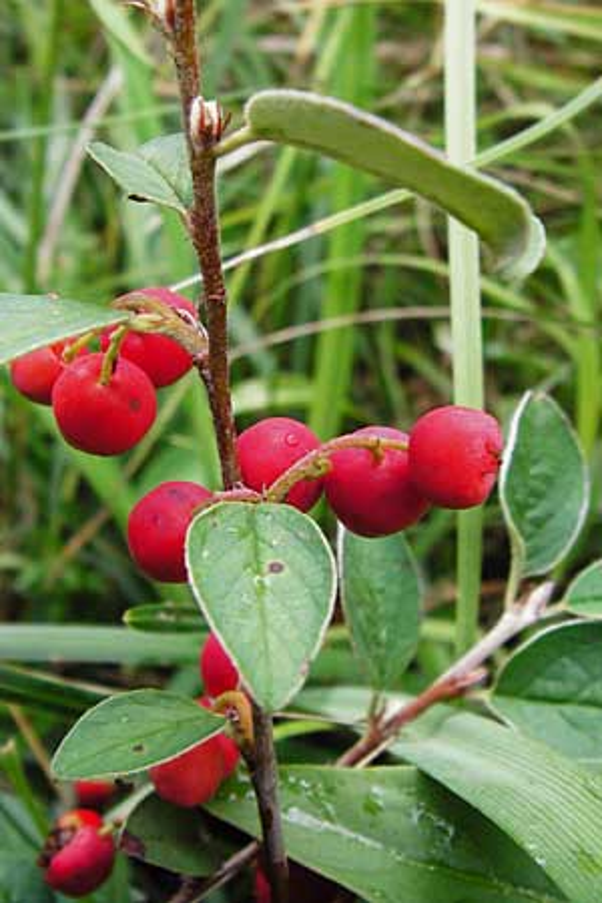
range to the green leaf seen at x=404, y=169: 5.3in.
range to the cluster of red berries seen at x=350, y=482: 6.2in.
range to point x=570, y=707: 7.7in.
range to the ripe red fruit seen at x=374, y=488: 6.2in.
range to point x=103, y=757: 6.4in.
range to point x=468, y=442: 6.0in.
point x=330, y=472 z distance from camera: 6.3in.
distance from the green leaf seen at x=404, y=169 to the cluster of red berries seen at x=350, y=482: 1.3in.
